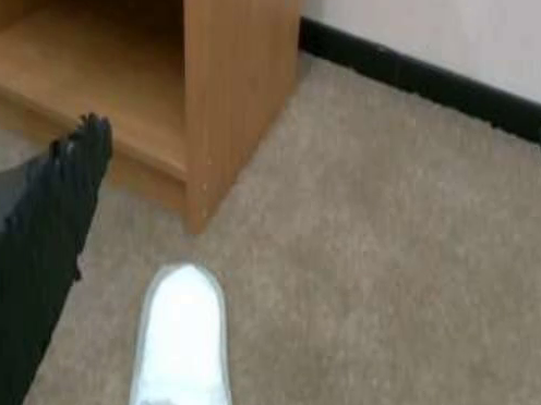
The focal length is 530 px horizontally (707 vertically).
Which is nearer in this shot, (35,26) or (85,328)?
(85,328)

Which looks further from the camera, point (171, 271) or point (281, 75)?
point (281, 75)

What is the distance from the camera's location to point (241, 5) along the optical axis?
589 mm

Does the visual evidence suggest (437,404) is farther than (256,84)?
No

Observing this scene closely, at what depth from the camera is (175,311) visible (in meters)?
0.529

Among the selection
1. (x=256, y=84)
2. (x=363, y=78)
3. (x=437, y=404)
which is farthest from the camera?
(x=363, y=78)

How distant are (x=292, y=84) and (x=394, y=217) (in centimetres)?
25.3

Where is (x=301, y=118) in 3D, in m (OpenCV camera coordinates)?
(0.048, -0.097, 0.795)

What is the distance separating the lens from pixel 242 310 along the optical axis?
575 mm

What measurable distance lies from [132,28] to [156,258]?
310 mm

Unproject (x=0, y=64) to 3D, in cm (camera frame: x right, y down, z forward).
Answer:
(-35.8, -13.8, 70.4)

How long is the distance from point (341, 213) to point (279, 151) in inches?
4.76

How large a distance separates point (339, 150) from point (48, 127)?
390 millimetres

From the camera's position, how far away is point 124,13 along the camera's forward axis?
0.819 metres

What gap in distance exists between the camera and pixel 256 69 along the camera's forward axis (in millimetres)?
677

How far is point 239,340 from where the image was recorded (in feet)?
1.810

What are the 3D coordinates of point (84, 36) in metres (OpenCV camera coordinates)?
(-0.268, -0.182, 0.763)

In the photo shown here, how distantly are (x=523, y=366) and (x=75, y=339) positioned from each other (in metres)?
0.456

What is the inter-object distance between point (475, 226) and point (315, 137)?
236 mm

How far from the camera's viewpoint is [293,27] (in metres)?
0.773

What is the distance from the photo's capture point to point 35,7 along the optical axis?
80.1 cm

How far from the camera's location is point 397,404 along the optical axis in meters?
0.521

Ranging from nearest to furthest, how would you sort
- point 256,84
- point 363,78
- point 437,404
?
point 437,404 < point 256,84 < point 363,78
